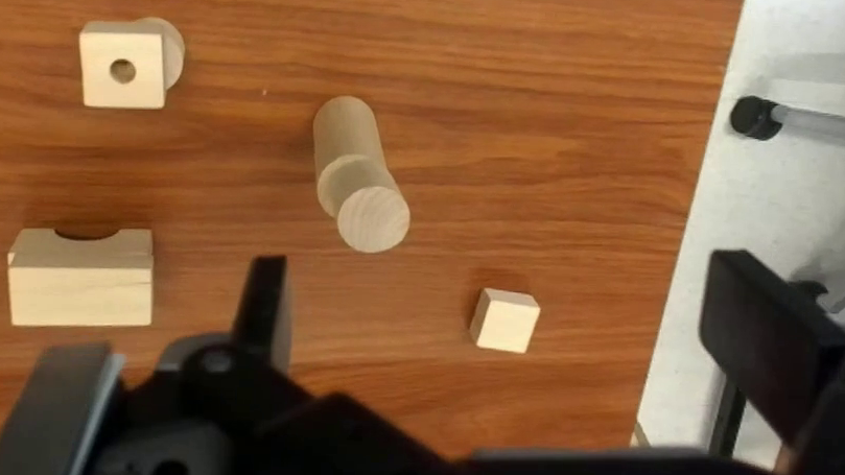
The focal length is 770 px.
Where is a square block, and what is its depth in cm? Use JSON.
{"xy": [502, 324], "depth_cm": 41.8}
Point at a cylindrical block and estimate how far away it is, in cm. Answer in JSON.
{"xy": [358, 193], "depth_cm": 28.5}
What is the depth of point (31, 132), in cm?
36.0
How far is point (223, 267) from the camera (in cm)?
40.0
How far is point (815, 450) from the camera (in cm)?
8.6
